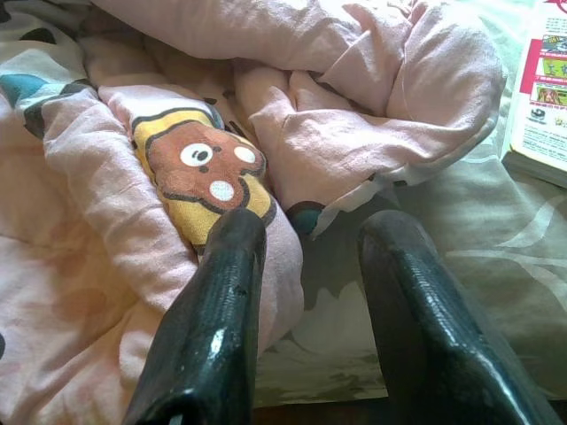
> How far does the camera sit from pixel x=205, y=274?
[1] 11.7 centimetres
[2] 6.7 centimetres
2
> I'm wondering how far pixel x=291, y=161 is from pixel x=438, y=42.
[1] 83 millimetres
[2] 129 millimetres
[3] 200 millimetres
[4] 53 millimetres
1
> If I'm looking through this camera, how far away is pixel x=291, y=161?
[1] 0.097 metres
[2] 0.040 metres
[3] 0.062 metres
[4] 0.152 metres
4
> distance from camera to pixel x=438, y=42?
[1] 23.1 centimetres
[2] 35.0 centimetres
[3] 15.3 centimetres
3
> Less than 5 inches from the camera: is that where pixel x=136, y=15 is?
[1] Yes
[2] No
2
